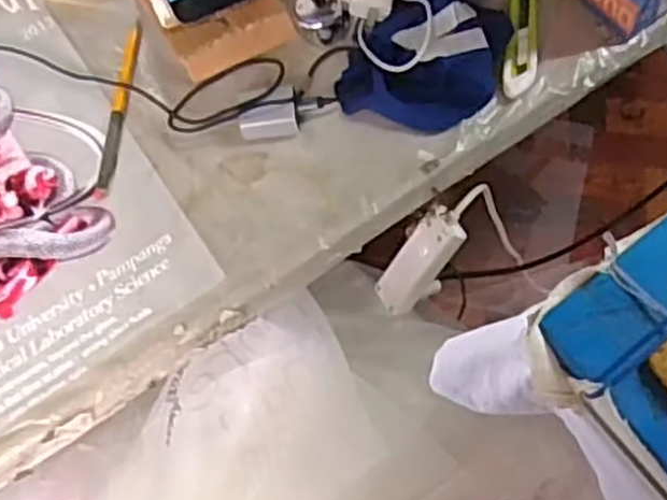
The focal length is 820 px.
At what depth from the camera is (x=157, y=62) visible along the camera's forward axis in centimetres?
76.3

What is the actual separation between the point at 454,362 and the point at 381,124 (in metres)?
0.245

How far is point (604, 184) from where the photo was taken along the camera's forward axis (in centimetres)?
149.6

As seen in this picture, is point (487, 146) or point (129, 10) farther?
point (129, 10)

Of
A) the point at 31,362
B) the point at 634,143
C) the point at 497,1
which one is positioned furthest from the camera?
the point at 634,143

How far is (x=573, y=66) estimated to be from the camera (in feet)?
2.341

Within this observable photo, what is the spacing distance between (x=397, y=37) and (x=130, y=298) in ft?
1.005

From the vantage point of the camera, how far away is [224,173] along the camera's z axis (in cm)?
71.1

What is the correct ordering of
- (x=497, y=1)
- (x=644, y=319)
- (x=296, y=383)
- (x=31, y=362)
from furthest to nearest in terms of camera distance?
(x=296, y=383) → (x=497, y=1) → (x=31, y=362) → (x=644, y=319)

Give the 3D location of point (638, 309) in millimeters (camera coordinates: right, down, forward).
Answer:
(163, 32, 425)

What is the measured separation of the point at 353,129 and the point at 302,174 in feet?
0.197

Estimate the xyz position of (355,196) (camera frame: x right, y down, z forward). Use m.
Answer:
(0.019, -0.045, 0.681)

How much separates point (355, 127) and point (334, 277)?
29.0 cm

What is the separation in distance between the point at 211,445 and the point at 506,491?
0.291m

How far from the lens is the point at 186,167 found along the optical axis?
71.8cm

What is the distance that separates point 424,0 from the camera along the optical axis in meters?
0.698

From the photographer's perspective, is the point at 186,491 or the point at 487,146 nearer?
the point at 487,146

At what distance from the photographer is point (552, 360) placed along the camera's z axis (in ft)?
1.408

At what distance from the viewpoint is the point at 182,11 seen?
0.721 meters

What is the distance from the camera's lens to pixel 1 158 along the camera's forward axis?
743 mm

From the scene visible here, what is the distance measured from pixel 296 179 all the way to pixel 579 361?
33.8cm

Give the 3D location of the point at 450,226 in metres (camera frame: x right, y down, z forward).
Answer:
(0.109, -0.022, 0.753)
